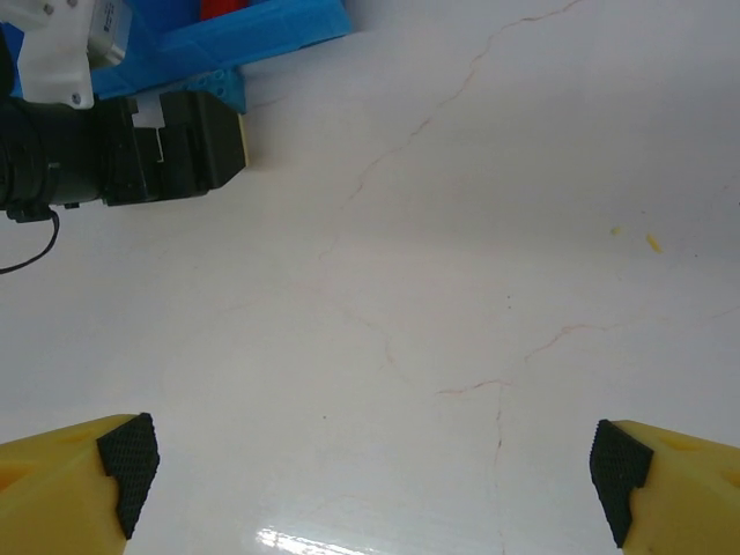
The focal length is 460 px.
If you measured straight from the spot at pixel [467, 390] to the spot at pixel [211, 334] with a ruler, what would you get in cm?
18.9
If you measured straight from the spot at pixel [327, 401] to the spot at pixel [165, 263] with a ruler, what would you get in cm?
17.7
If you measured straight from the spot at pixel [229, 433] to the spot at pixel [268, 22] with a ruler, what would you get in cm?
28.3
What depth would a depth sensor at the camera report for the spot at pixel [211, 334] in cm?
33.6
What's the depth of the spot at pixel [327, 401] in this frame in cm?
29.8
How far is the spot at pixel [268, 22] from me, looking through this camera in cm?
30.6
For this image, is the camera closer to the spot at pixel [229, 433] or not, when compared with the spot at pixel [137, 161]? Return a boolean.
false
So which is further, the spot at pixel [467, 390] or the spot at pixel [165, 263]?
spot at pixel [165, 263]
